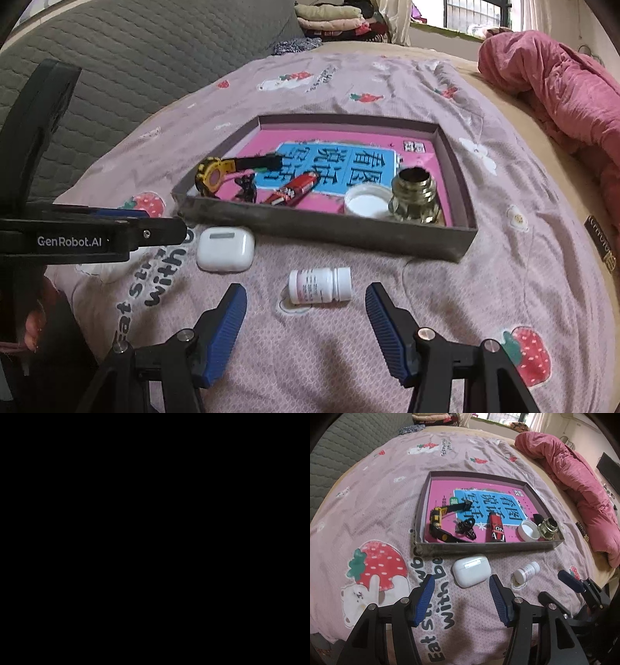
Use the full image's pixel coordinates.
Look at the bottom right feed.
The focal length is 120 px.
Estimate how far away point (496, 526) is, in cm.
20.0
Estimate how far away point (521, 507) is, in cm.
27.7
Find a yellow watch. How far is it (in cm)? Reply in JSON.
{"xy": [438, 517], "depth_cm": 16.7}
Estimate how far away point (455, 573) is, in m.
0.173
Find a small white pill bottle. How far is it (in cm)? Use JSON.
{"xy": [526, 572], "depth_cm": 17.7}
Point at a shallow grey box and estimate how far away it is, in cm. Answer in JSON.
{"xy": [484, 547], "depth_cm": 17.6}
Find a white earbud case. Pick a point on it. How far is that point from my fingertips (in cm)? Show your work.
Where the fingertips would meet: at (462, 577), depth ≈ 13.1 cm
White earbud case: at (472, 570), depth ≈ 17.5 cm
Forward = object depth - fingertip depth = 17.5 - 13.1 = 4.4 cm
Right of the fingertips ≈ 1.4 cm
Down from the fingertips ≈ 0.2 cm
Straight-line distance = sqrt(forward^2 + right^2 + down^2) = sqrt(4.4^2 + 1.4^2 + 0.2^2) = 4.6 cm
